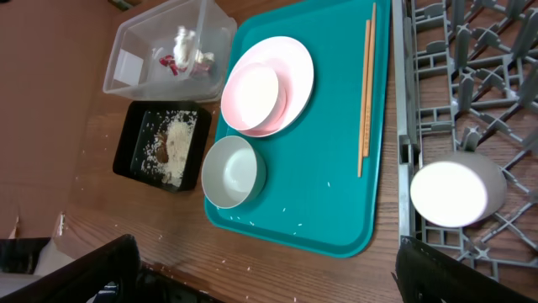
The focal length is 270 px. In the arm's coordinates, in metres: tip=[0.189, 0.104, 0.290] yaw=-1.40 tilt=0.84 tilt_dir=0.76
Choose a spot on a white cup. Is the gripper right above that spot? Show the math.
White cup: at (458, 192)
Where the gripper would land: (392, 227)
Gap right in the picture ≈ 0.069 m
Gap up in the picture ≈ 0.032 m
Picture right, in the arm's axes = (cos(yaw), sin(yaw)) = (cos(-1.40), sin(-1.40)) = (0.170, -0.985)
Picture up, in the arm's axes = (-sin(yaw), cos(yaw)) = (0.985, 0.170)
Move = gap right · picture right + gap up · picture up = 0.069 · (0.170, -0.985) + 0.032 · (0.985, 0.170) = (0.043, -0.063) m
Goal = tip + move = (0.189, 0.104) + (0.043, -0.063) = (0.232, 0.041) m
Distance to move = √(0.043² + (-0.063)²) = 0.076 m
Lined up (within 0.02 m)? 0.076 ≥ 0.02, so no
